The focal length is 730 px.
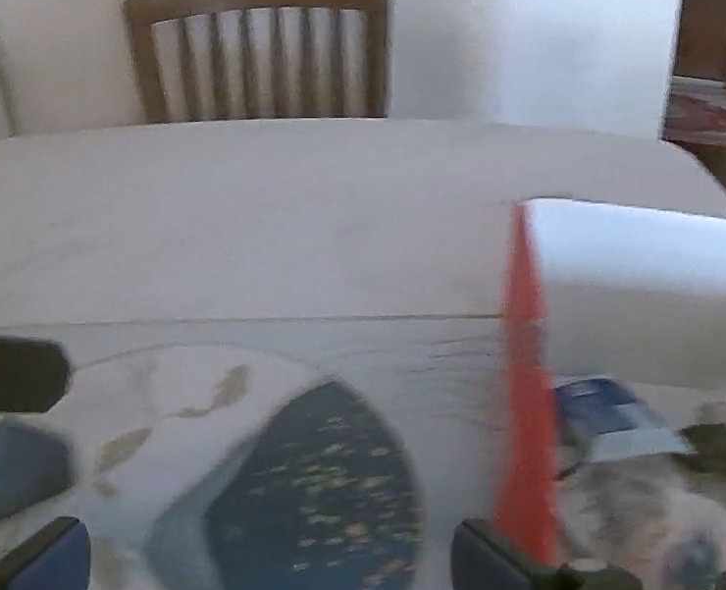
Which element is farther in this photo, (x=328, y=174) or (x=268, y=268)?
(x=328, y=174)

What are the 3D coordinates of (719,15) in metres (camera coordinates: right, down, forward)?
(1.578, -1.235, 2.769)

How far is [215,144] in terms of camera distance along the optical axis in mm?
649

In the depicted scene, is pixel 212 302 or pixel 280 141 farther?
pixel 280 141

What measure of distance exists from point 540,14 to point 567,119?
8.70 inches

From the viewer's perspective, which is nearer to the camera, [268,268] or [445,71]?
[268,268]

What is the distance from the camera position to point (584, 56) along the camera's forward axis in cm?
129.5

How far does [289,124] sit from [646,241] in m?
0.412

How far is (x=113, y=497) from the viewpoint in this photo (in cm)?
34.0

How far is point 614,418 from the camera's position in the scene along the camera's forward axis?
334mm

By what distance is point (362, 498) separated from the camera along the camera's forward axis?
343mm

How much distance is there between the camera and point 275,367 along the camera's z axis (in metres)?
0.417

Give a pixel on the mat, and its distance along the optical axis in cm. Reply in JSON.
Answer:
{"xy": [291, 521], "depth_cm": 33.1}

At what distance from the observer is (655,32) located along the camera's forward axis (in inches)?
49.66

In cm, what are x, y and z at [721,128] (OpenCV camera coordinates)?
(141.6, -67.1, 258.5)

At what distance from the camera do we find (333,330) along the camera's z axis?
0.442m

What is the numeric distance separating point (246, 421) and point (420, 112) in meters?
1.077

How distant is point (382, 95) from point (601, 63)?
1.436 ft
